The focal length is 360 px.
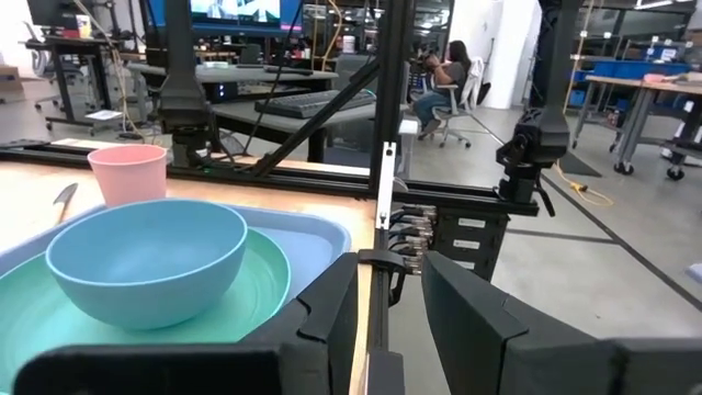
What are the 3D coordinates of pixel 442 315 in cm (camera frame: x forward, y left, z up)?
(8.7, -2.2, -2.8)

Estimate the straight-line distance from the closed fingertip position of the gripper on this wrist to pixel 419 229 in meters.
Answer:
0.568

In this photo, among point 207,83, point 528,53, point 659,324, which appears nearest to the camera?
point 207,83

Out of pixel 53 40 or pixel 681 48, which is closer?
pixel 53 40

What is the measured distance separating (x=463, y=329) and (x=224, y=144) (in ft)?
3.018

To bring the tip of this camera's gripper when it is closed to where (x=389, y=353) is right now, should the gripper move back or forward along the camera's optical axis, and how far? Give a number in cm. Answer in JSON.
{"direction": "forward", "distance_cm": 13.7}

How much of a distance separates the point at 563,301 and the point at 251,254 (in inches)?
76.05

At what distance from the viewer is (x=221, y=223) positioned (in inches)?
14.11

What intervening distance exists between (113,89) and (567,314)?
17.001 ft

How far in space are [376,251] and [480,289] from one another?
0.383m

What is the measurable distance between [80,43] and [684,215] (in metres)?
6.102

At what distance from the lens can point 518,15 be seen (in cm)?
553.4

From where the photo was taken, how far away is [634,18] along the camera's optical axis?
4.826 metres

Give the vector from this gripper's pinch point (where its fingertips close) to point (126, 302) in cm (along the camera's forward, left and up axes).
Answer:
(13.8, 17.0, -5.2)

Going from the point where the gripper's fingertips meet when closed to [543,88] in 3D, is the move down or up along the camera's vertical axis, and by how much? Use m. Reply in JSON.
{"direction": "up", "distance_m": 0.199}

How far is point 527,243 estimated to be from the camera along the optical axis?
2.404 meters

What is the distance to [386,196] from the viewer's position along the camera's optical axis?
0.563 m

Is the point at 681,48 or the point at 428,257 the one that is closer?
the point at 428,257

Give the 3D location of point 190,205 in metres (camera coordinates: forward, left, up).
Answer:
(0.368, 0.170, -0.005)

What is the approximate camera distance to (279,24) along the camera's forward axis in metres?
1.447

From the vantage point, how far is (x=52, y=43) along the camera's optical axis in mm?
3603

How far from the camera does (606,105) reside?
5319 mm

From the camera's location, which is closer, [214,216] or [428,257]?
[428,257]

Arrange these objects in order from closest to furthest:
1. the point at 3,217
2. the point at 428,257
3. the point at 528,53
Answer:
1. the point at 428,257
2. the point at 3,217
3. the point at 528,53

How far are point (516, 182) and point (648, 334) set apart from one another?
164.5 cm

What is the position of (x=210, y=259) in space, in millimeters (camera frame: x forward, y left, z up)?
(357, 145, -59)

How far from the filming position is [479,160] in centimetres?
399.1
